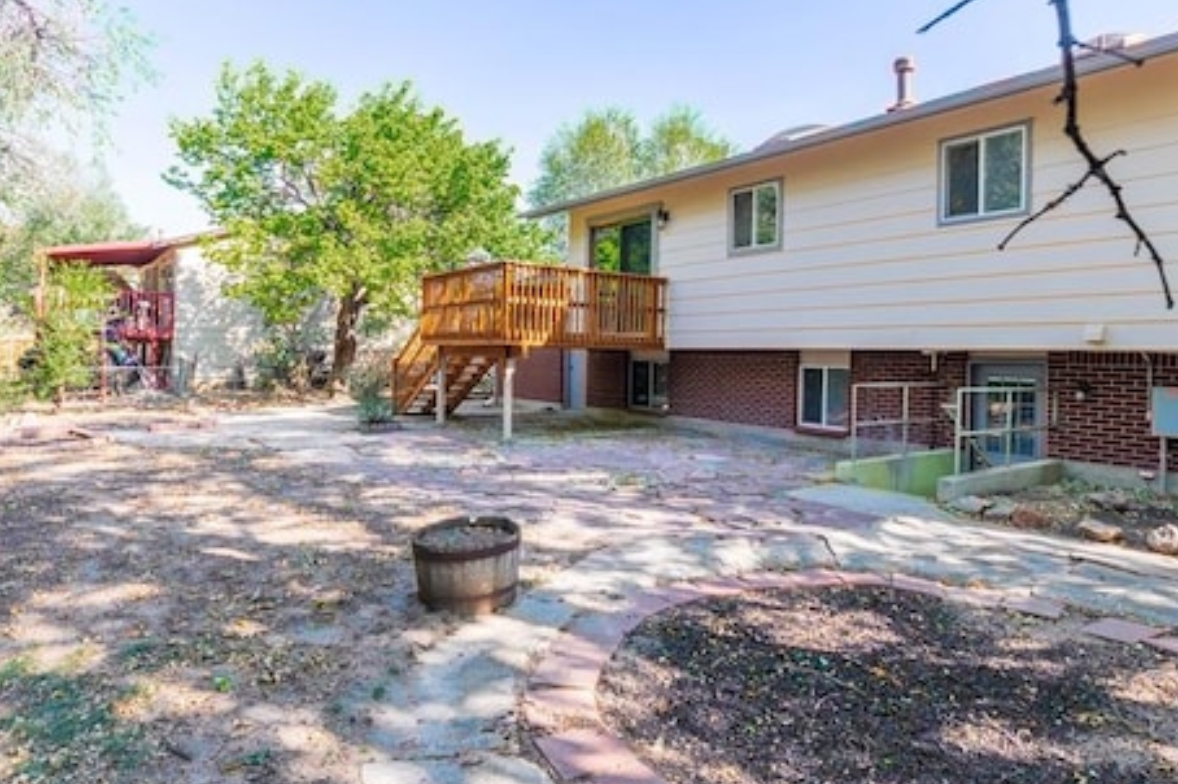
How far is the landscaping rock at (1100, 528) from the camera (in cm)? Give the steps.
Edges: (1075, 525), (1124, 537)
Real span ≈ 38.8 cm
Span in the image = √((1124 − 1075)² + (537 − 525)²) = 50 px
Focal length ≈ 780 px
Depth = focal length × real span ÷ span in the image = 780 × 38.8 ÷ 50 = 605.3 cm
